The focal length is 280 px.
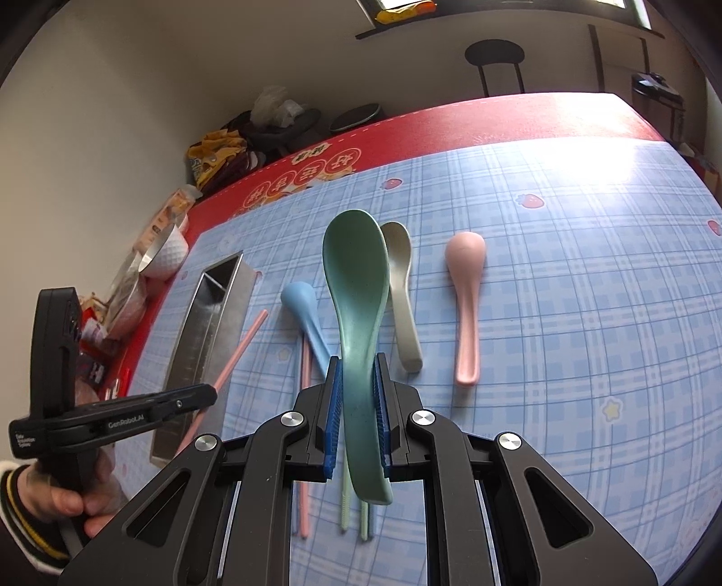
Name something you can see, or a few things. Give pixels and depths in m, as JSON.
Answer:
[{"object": "big green spoon", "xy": [358, 310], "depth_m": 0.129}]

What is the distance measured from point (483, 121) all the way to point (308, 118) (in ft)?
2.92

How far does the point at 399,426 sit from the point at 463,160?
34.2 centimetres

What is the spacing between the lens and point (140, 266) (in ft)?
1.76

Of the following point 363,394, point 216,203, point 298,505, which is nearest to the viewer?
point 363,394

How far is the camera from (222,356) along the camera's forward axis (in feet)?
0.91

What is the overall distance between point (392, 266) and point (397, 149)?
0.26 metres

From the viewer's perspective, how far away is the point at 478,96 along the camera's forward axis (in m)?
0.87

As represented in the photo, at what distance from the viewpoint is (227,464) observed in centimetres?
6.2

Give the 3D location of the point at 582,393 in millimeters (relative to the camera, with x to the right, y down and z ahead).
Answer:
(150, 63, 131)

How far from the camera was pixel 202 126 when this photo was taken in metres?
0.97

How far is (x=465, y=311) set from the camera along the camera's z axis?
200mm

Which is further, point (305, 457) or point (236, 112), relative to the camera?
point (236, 112)

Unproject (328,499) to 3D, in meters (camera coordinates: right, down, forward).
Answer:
(-0.021, 0.150, 0.170)

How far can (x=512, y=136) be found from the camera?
296 mm

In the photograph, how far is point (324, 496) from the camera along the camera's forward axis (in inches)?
6.77

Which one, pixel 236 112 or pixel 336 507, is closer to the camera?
pixel 336 507

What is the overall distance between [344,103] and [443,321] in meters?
1.24
